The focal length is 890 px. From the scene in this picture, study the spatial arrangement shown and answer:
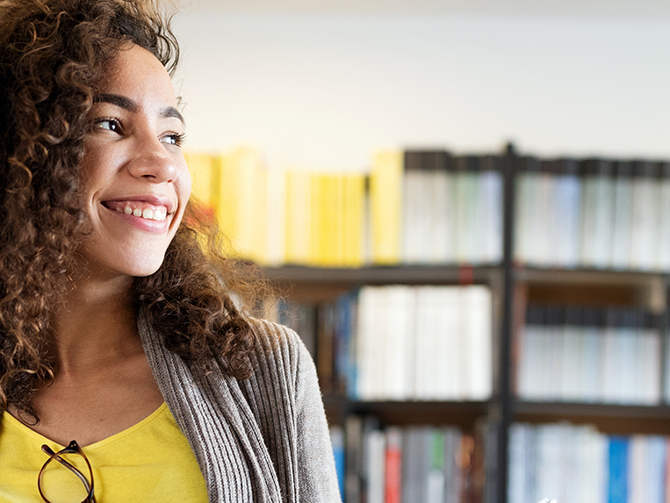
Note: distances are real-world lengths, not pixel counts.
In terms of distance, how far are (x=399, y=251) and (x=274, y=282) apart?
0.33 meters

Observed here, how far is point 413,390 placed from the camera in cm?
233

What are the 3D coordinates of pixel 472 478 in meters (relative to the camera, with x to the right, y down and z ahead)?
(0.36, 0.59, 2.36)

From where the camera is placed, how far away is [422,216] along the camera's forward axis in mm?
2342

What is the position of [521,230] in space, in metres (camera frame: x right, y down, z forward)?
(0.48, -0.05, 2.36)

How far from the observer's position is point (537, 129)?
8.86 feet

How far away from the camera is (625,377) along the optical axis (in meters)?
2.37

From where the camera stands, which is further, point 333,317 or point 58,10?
point 333,317

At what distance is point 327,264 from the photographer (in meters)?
2.32

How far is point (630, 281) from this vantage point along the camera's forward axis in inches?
98.5

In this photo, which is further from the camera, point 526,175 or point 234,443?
point 526,175

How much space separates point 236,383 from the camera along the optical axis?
3.13 feet

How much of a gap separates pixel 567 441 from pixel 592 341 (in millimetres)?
270

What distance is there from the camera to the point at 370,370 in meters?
2.32

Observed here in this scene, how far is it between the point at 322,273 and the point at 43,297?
1.43 metres

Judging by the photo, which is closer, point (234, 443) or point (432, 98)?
point (234, 443)

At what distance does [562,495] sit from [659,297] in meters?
0.58

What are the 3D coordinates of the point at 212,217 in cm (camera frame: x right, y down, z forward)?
(-17, -5, 122)

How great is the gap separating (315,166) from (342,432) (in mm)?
791

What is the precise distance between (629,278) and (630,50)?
74 cm

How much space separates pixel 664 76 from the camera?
2.73 meters
